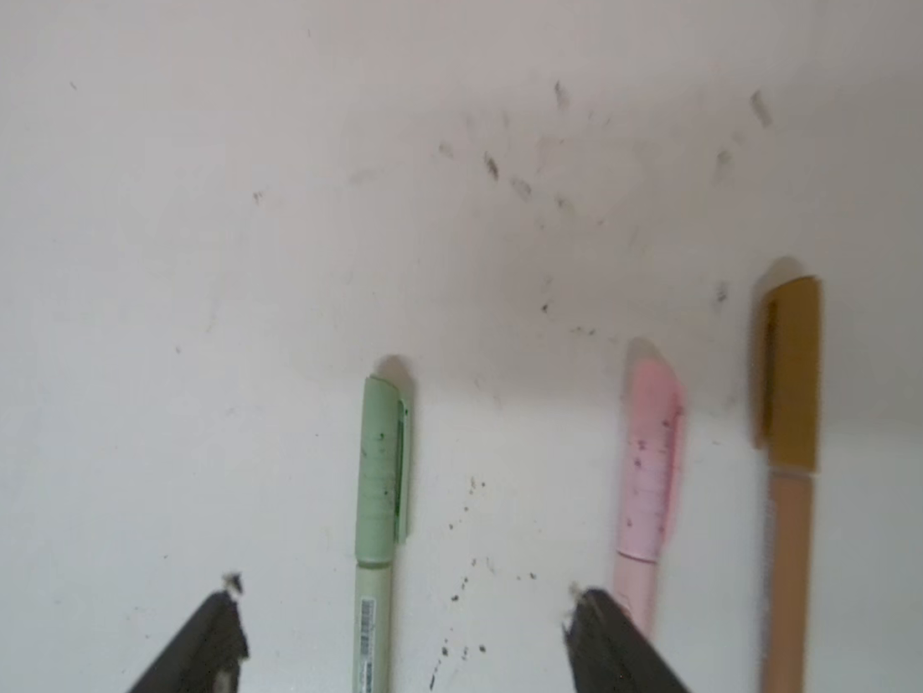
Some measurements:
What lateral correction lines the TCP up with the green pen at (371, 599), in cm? left: 1.0 cm
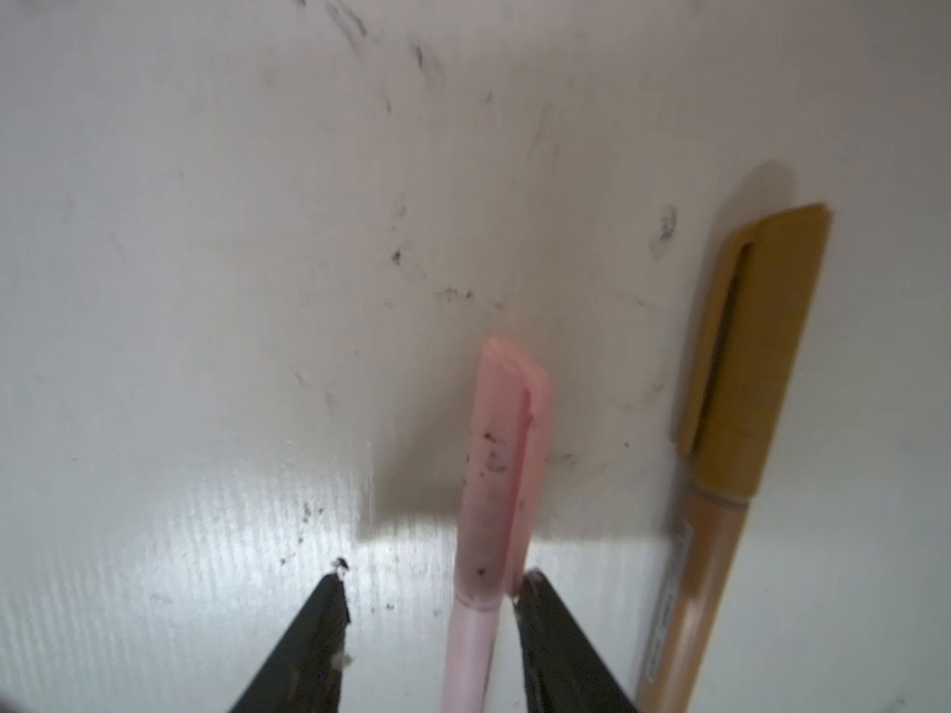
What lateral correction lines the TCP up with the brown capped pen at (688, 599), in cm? right: 6.3 cm
